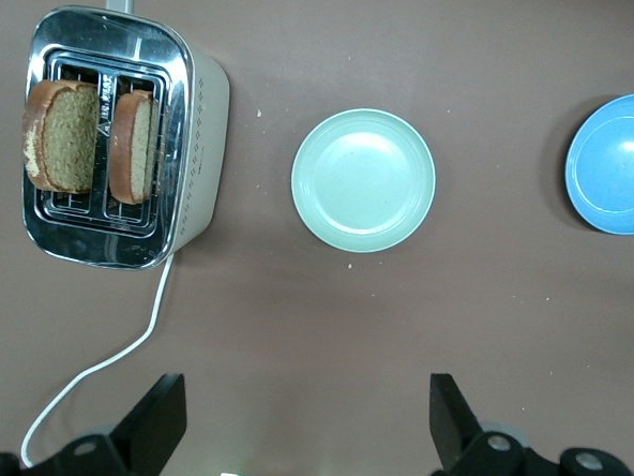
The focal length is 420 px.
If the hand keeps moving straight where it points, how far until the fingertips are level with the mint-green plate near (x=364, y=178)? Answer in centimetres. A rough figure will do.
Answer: 44 cm
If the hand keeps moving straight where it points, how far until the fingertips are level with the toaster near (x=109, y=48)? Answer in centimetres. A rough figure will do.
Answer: 23 cm
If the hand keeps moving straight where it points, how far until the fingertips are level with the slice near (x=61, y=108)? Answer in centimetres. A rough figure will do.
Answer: 22 cm
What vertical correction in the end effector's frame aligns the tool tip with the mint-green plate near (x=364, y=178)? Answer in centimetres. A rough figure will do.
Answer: 9 cm up
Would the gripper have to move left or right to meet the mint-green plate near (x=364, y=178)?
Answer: Right
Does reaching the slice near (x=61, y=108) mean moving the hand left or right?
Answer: Left
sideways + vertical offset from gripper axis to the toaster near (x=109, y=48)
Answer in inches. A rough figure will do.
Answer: 8 in left, 8 in up
